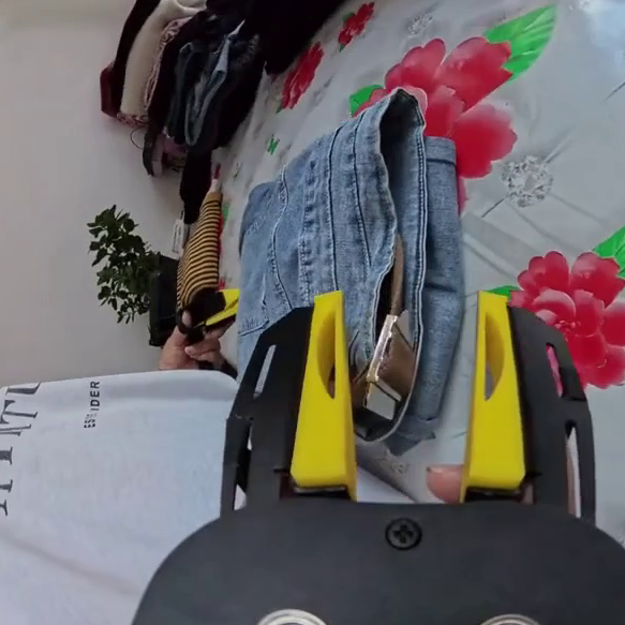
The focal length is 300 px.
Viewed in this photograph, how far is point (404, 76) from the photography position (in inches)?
8.50

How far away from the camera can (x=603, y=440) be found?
93mm

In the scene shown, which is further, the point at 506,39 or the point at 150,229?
the point at 150,229

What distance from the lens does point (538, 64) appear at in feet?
0.362

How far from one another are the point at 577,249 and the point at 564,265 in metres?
0.011

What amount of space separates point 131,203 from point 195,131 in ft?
2.602

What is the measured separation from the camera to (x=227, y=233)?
71.3cm

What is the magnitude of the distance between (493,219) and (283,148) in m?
0.394

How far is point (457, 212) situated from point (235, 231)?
572 millimetres

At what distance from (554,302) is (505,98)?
5.37 inches

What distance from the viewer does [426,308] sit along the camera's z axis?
0.169m

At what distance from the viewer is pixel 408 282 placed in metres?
0.163

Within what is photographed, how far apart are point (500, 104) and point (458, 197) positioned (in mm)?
71

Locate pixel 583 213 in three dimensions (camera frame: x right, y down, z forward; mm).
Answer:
(132, -50, 103)

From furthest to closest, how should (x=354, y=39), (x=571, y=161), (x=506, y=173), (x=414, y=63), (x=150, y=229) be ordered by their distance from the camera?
(x=150, y=229) > (x=354, y=39) > (x=414, y=63) > (x=506, y=173) > (x=571, y=161)

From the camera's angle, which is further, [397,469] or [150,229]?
[150,229]

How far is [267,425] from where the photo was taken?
0.077 metres

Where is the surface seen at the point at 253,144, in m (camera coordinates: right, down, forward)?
(-0.144, -0.357, 0.600)

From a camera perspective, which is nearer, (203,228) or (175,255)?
(203,228)

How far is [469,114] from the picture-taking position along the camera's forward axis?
0.160 m

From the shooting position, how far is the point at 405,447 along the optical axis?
20.4 cm

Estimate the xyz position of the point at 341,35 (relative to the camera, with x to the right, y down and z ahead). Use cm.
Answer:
(1.4, -39.1, 32.3)

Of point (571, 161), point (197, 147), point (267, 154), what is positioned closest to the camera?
point (571, 161)
